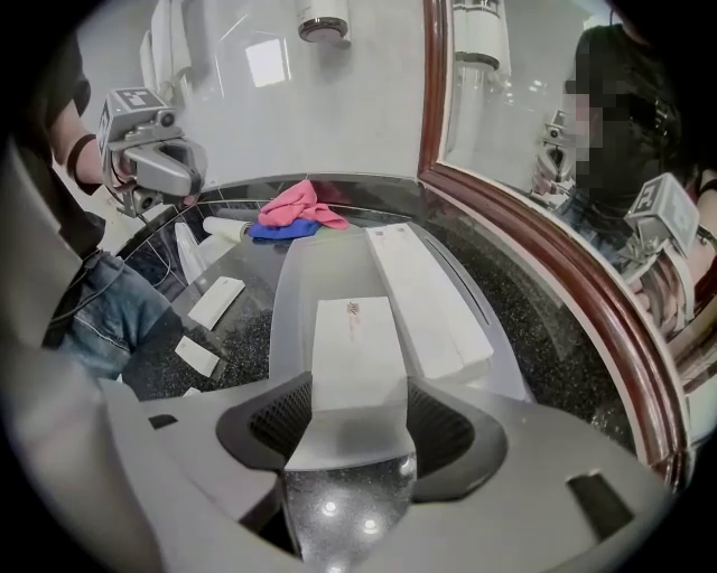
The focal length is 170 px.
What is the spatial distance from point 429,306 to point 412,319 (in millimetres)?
20

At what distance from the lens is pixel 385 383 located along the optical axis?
10.8 cm

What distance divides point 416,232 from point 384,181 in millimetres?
112

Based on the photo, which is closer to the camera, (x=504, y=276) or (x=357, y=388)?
(x=357, y=388)

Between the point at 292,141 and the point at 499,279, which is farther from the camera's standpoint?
the point at 292,141

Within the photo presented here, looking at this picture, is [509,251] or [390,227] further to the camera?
[390,227]

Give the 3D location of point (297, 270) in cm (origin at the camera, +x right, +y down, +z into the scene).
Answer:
(-7.1, -2.1, 18.5)

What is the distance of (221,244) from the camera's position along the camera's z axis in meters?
0.552

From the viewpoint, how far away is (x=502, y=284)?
145 millimetres

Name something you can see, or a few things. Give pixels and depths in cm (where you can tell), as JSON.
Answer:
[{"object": "clear tray", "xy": [294, 315]}, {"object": "wood-framed mirror", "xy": [538, 168]}, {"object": "long packet", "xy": [426, 285], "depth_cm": 14.8}, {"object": "small packet", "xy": [353, 336], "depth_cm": 12.5}]

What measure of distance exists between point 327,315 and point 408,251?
4.41 inches

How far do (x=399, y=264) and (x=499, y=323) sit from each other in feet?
0.360

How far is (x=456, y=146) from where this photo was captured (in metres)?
0.147

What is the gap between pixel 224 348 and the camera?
0.557ft

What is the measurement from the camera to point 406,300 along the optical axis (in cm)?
14.0

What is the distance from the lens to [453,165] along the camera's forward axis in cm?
16.2

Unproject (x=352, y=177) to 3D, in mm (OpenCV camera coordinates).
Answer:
(-14, -200, 270)

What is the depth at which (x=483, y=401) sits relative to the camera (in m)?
0.059
